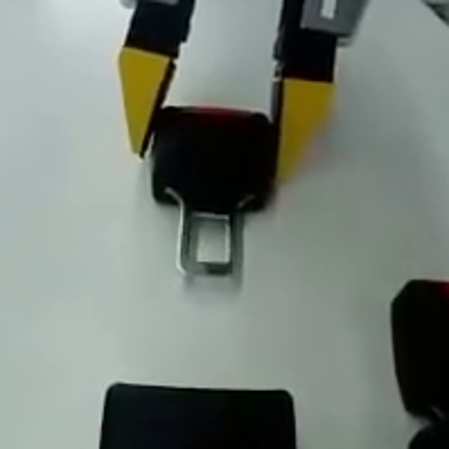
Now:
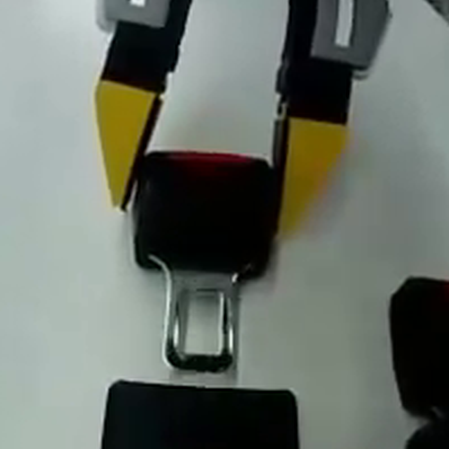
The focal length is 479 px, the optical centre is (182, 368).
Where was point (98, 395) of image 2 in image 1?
[97, 397]
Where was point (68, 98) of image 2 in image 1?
[75, 98]
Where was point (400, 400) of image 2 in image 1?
[402, 402]
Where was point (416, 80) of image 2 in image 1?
[418, 83]
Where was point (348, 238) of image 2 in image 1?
[350, 241]
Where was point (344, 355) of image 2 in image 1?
[346, 358]
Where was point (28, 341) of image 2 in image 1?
[32, 346]
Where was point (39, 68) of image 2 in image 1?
[43, 77]
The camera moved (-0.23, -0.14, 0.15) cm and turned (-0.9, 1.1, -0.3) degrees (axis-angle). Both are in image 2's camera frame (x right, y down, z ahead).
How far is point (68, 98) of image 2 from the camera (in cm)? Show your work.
Same point in image 1: (75, 98)
Lens distortion: too large to triangulate
Depth: about 22.8 cm
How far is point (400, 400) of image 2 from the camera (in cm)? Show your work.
Same point in image 1: (402, 402)
Lens distortion: too large to triangulate
Depth: about 15.7 cm
